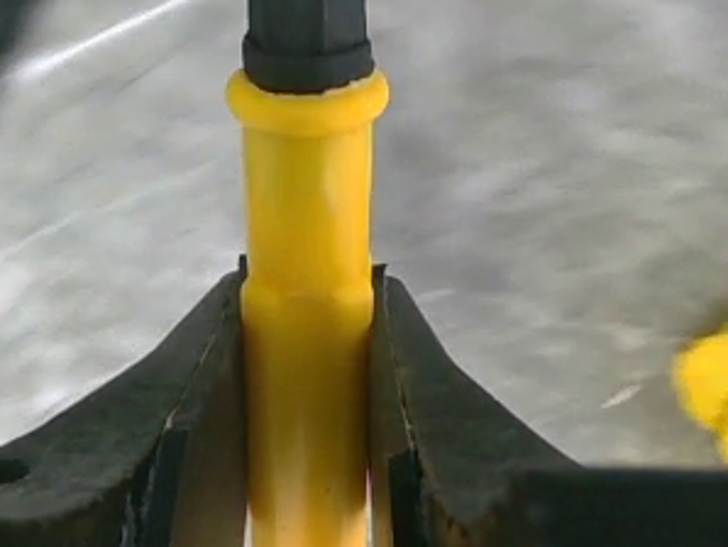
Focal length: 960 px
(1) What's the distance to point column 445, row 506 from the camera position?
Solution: Roughly 65 mm.
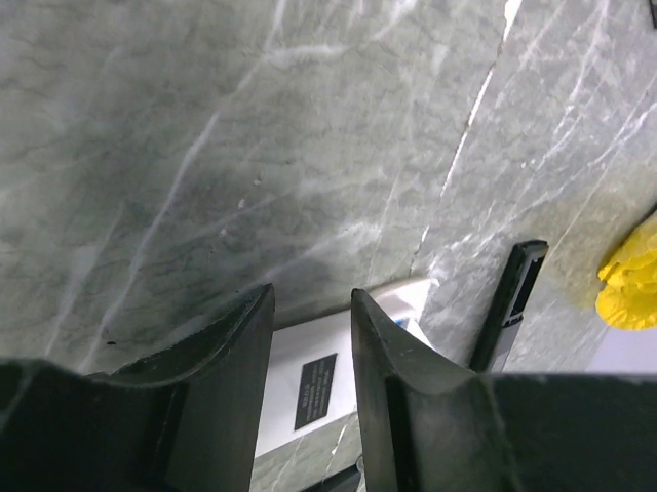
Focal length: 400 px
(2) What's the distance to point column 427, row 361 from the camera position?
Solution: Roughly 82 mm.
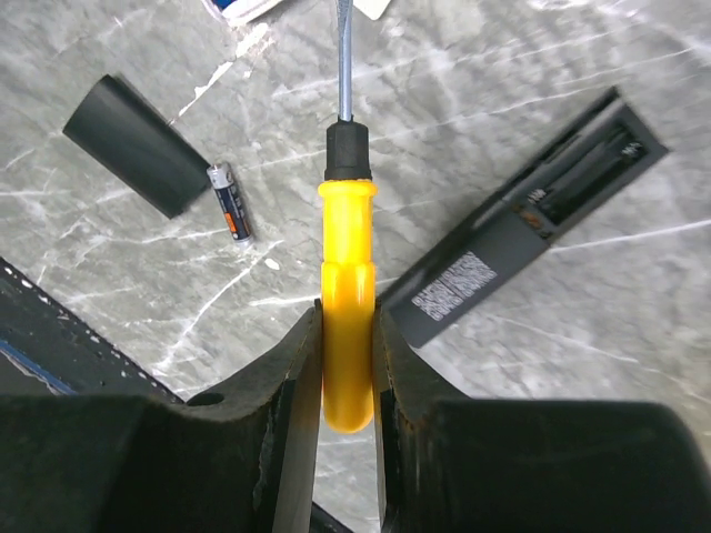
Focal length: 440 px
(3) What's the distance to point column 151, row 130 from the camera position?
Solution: Roughly 202 mm.
